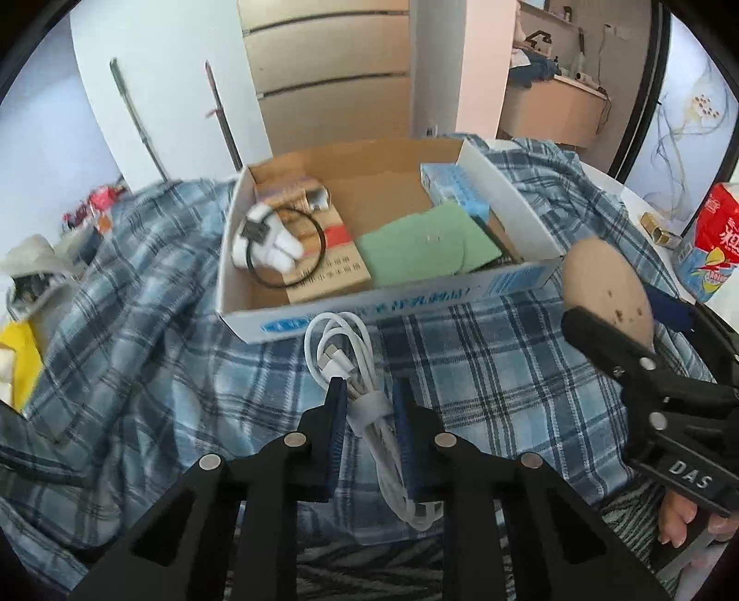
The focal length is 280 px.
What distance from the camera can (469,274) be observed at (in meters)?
0.164

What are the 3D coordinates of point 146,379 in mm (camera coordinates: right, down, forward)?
(-169, 51, 161)

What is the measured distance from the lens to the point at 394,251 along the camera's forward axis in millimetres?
205

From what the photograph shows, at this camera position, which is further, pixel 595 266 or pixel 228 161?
pixel 228 161

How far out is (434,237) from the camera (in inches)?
7.95

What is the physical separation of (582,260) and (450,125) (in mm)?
1272

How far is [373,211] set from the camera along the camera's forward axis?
251 millimetres

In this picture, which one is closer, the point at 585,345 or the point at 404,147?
the point at 585,345

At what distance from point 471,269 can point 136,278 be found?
29.1cm

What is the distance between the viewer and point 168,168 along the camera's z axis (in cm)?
112.5

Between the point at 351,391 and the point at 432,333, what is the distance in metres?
0.089

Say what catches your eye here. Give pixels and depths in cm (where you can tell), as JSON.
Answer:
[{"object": "blue plaid shirt", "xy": [138, 351], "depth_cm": 15.6}, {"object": "open cardboard box", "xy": [383, 304], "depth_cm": 17.4}, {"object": "bundled white charging cable", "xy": [339, 356]}, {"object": "red snack bag", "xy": [715, 230]}, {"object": "black hair band", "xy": [287, 249]}, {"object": "blue tissue pack", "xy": [455, 187], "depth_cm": 23.3}]

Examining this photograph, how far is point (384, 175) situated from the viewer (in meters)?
0.282

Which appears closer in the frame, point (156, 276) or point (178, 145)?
point (156, 276)

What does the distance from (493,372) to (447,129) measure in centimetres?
129.9

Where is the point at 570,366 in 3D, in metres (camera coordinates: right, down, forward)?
(0.147, 0.040, 0.167)

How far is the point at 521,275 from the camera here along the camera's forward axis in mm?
179

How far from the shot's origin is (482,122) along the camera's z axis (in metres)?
1.003
